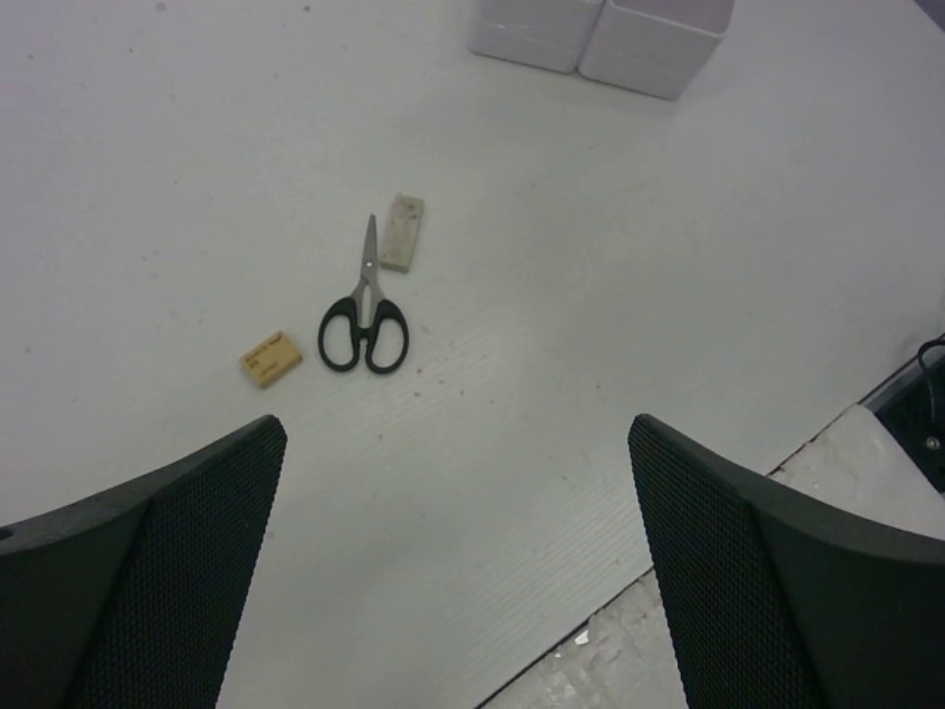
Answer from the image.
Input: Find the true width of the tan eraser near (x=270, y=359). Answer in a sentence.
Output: Edge to edge, the tan eraser near (x=270, y=359) spans 3.3 centimetres.
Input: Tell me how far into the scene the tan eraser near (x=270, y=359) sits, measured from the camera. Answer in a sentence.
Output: Relative to the camera, the tan eraser near (x=270, y=359) sits at a depth of 35.7 centimetres.
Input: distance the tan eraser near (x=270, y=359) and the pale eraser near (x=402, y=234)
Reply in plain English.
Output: Straight-line distance, the tan eraser near (x=270, y=359) to the pale eraser near (x=402, y=234): 12.2 centimetres.
